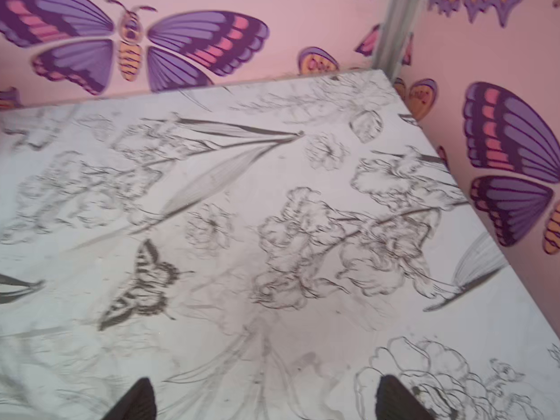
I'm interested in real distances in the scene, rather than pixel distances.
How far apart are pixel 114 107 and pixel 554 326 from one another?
0.584m

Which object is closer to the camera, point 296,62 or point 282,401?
point 282,401

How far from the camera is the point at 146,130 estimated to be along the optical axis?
40.7cm

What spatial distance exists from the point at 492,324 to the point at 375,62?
41.1 centimetres

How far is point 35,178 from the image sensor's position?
1.157 ft

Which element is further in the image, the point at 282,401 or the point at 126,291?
the point at 126,291

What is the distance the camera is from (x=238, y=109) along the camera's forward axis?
0.438 m

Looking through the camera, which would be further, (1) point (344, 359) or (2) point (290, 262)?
(2) point (290, 262)

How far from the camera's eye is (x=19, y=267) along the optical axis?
286 millimetres

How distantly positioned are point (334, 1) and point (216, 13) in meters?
0.172

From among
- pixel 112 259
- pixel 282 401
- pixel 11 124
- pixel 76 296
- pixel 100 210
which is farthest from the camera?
pixel 11 124

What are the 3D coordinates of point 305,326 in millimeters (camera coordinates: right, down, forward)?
(22, 98, 267)

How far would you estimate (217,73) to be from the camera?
19.25 inches

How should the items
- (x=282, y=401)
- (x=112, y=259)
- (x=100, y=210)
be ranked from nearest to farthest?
1. (x=282, y=401)
2. (x=112, y=259)
3. (x=100, y=210)

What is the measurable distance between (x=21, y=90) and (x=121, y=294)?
0.377m

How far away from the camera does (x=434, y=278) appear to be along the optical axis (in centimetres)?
29.8

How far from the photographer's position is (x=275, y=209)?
1.111 ft

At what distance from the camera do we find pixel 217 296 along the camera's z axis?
27.9cm

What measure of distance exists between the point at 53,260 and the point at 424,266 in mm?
373

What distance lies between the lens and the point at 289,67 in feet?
1.660

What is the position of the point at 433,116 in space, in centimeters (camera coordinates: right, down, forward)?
(22.0, -12.4, 45.1)

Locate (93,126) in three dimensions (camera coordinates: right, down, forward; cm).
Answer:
(-25.8, -10.6, 40.8)

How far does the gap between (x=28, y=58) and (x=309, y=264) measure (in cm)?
47.0
